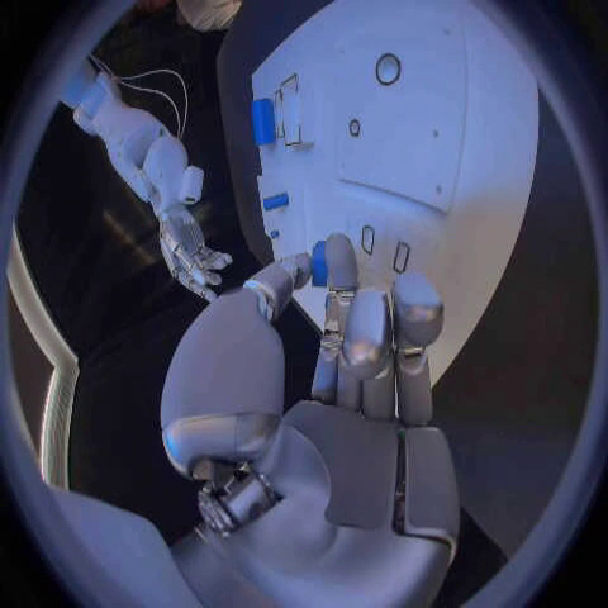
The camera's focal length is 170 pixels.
(1) The surface at (261, 114): less than 100 millimeters from camera?
Solution: no
(2) Let me know the depth of the surface at (397, 243). Report lengths in mm. Tell me briefly.
Solution: 133 millimeters from the camera.
(3) Report the point-to-point distance between the surface at (261, 114) and the surface at (151, 324). Report lengths in mm. Tell me briefly.
Solution: That's roughly 1093 millimeters.
(4) Quick one: the surface at (204, 276) or the surface at (436, 371), which is farther out from the camera? Tell me briefly.
Solution: The more distant is the surface at (204, 276).
